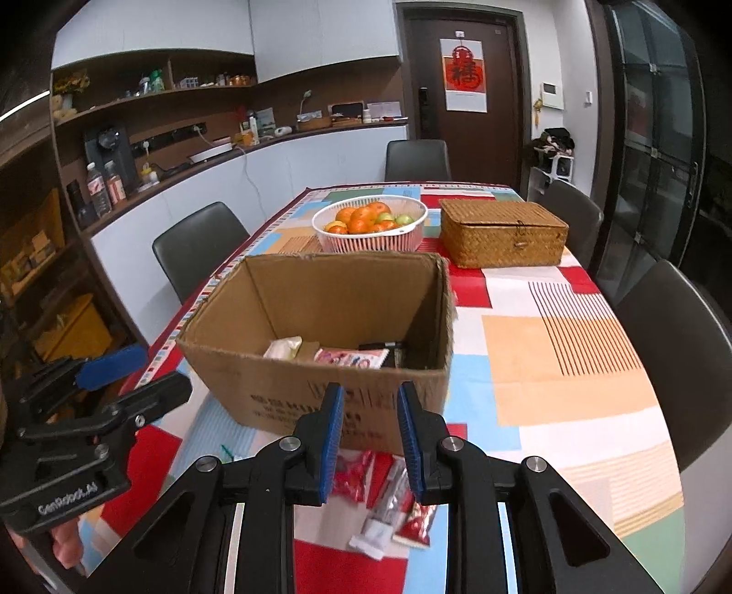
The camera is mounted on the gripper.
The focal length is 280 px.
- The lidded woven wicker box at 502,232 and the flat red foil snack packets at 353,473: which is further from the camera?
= lidded woven wicker box
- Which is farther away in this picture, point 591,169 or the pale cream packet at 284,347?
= point 591,169
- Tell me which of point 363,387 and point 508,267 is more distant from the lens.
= point 508,267
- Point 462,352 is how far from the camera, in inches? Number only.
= 14.1
